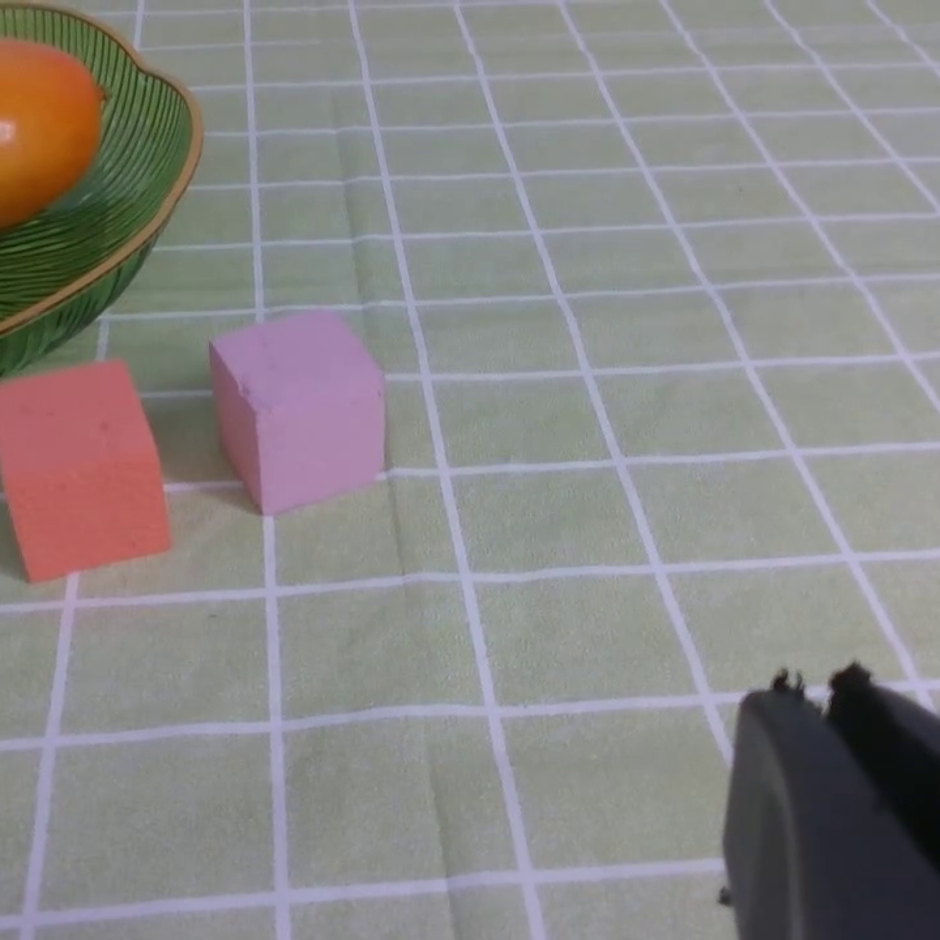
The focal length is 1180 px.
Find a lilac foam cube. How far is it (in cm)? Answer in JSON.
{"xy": [299, 406], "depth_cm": 28.7}
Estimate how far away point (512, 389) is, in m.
0.345
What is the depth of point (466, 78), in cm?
48.9
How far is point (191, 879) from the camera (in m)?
0.234
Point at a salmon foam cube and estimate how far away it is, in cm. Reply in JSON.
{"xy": [77, 465], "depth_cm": 27.0}
